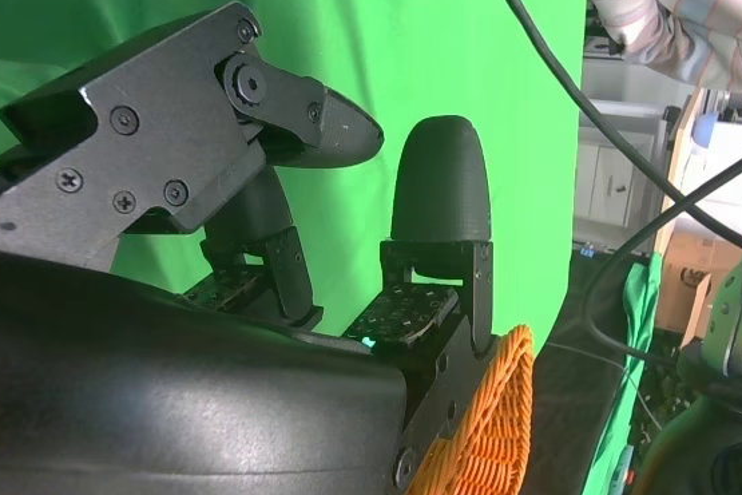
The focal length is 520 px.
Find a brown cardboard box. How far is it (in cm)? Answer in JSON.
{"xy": [697, 262], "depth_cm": 212.9}
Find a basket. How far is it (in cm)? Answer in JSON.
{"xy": [495, 447], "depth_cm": 41.9}
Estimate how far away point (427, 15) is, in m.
0.311
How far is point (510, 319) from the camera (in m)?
0.582
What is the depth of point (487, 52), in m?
0.398
